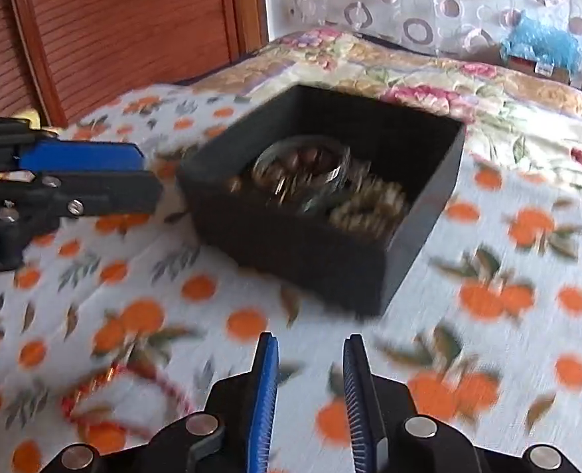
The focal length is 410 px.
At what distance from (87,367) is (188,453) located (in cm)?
15.8

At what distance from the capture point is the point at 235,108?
1.278 ft

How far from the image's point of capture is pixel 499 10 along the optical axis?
1.533 m

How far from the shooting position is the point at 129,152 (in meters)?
0.180

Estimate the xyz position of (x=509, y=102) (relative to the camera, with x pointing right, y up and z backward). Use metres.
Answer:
(0.615, 0.386, -1.000)

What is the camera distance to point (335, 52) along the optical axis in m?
1.259

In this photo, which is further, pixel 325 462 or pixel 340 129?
pixel 340 129

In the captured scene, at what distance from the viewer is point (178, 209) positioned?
28.1 cm

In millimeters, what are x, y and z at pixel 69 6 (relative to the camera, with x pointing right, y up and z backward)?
(-529, 542, -751)

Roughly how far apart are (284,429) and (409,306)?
90 millimetres

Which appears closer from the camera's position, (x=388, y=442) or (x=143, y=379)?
(x=388, y=442)

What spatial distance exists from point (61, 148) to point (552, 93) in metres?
1.287

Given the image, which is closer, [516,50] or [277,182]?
[277,182]

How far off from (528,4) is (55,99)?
191.6 centimetres

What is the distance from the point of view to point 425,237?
0.739 ft

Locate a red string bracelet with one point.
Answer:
[127, 391]

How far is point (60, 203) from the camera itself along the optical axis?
0.130 metres

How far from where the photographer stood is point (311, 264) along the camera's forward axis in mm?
197
